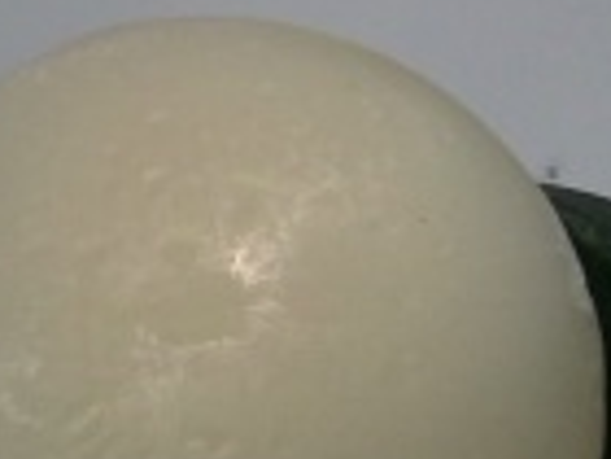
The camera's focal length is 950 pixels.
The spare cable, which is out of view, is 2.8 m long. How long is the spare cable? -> 2.8 m
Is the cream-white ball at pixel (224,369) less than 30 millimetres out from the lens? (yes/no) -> no
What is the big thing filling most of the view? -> A smooth, rounded cream-coloured object
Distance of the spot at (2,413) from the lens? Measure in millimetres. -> around 68 millimetres
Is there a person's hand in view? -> No, there isn't.
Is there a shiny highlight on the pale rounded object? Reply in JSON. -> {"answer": "yes"}
